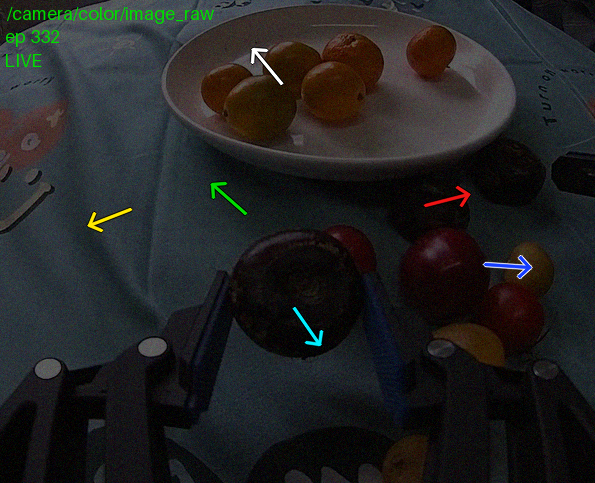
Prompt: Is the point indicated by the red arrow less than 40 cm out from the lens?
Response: yes

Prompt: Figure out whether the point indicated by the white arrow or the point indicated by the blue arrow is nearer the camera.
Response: the point indicated by the blue arrow

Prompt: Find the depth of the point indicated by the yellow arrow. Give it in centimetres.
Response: approximately 17.6 cm

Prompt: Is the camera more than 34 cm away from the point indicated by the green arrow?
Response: no

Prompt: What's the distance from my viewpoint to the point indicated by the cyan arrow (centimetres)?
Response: approximately 10.9 cm

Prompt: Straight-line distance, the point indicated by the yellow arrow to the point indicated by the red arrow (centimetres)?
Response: approximately 21.3 cm

